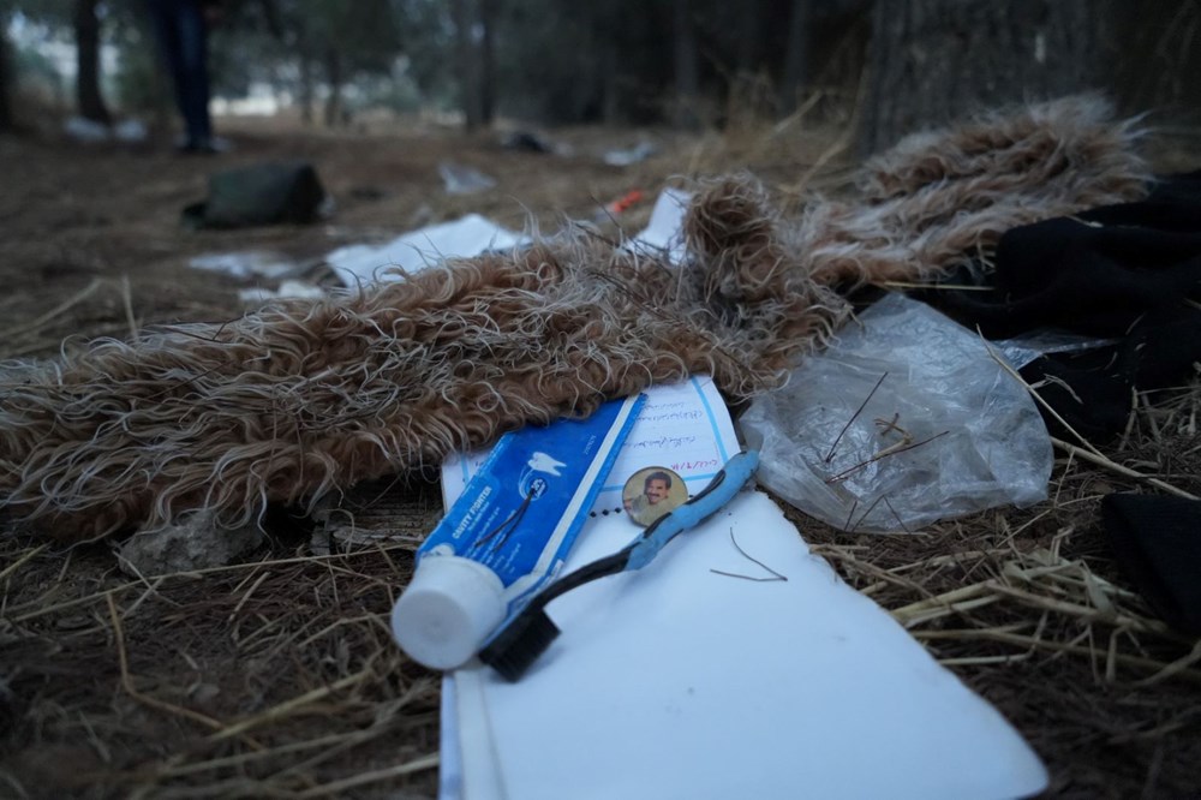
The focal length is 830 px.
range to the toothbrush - 40 cm
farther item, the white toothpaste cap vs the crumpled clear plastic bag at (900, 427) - The crumpled clear plastic bag
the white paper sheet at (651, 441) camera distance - 49 cm
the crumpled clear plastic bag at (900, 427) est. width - 18 cm
